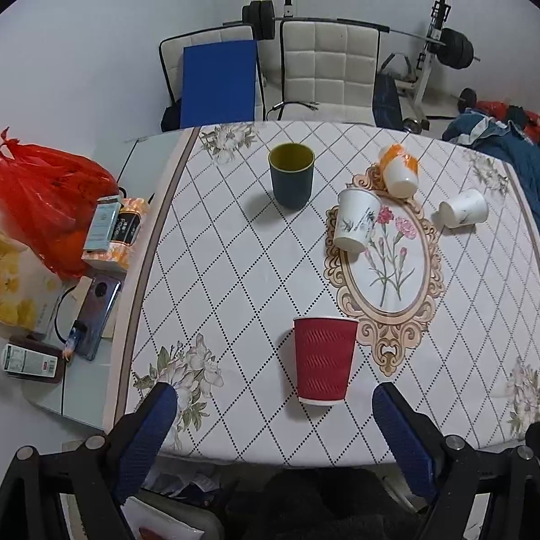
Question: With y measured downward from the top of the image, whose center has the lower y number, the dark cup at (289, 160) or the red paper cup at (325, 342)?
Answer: the dark cup

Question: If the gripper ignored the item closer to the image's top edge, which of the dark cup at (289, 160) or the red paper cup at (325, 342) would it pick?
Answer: the red paper cup

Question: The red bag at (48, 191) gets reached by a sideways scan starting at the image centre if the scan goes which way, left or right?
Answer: left

